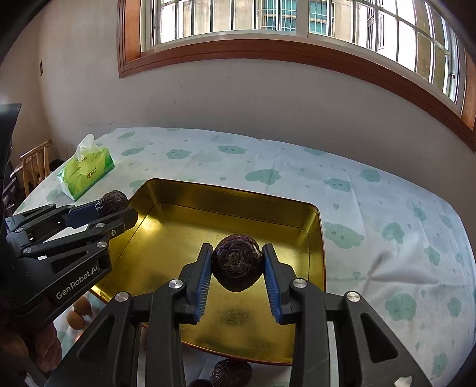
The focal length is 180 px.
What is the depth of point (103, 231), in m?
0.100
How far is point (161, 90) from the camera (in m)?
0.580
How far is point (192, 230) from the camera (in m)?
0.242
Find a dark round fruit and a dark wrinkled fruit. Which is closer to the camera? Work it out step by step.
Dark round fruit: at (114, 200), depth ≈ 13.8 cm
Dark wrinkled fruit: at (237, 258), depth ≈ 10.7 cm
Comparison: 10.7 < 13.8
Closer: dark wrinkled fruit
